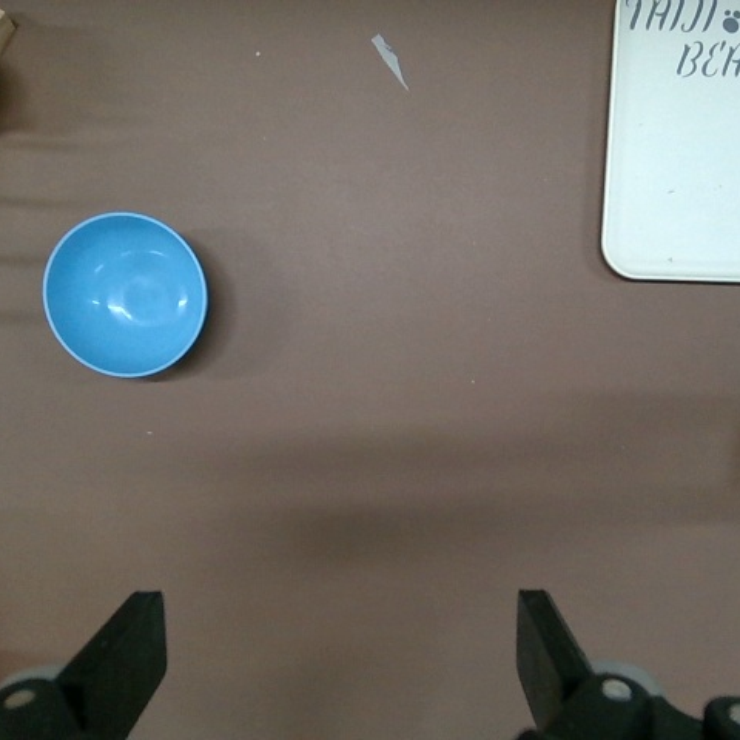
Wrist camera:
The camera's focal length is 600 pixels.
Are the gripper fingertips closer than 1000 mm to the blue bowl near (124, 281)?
yes
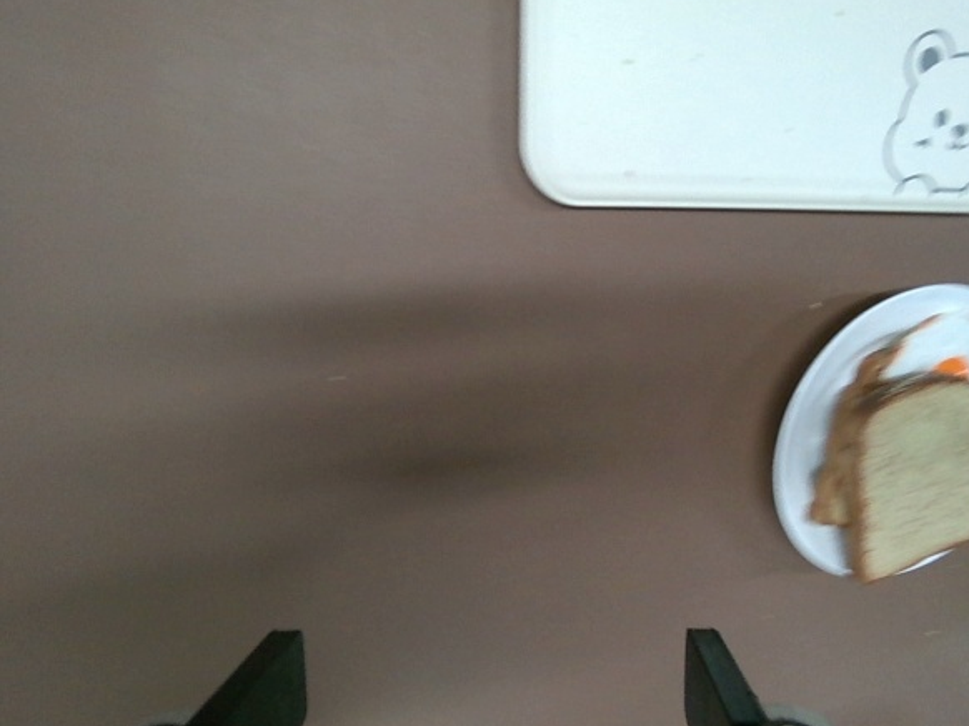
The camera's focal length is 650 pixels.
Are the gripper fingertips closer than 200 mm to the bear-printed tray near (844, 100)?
no
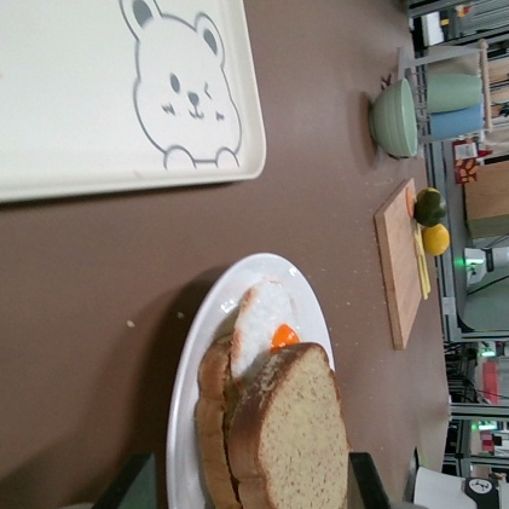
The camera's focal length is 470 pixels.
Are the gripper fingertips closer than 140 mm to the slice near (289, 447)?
yes
